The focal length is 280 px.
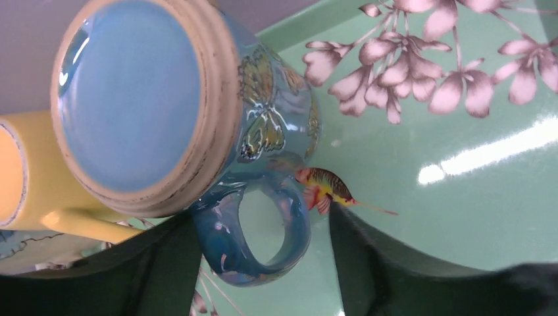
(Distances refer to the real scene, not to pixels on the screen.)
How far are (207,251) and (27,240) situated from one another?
0.598 ft

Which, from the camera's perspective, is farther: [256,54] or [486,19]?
[486,19]

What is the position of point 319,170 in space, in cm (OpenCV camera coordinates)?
(2.4, 0.7, 18.8)

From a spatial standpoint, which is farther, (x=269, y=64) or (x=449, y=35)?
(x=449, y=35)

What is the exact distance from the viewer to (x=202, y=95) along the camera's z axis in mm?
82

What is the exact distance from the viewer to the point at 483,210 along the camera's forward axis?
15.7 centimetres

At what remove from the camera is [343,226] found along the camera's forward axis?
0.11 m

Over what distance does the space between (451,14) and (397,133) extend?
71 millimetres

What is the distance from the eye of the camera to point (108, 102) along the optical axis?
3.75 inches

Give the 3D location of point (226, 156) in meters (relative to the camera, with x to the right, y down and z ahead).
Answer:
(-0.017, -0.001, 0.087)

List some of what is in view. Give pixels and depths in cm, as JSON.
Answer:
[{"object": "yellow mug", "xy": [26, 178], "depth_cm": 13.5}, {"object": "blue butterfly mug", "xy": [138, 99], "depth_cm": 9.0}, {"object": "green flowered tray", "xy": [460, 217], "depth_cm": 16.1}]

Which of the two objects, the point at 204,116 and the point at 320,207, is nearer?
the point at 204,116

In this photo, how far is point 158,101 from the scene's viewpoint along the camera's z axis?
0.287 ft

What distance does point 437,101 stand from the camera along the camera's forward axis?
0.16 metres

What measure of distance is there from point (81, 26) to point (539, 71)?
0.683 feet

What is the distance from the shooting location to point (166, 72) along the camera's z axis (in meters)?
0.09

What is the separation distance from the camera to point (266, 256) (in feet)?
0.68

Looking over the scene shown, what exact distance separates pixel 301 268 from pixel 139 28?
170mm
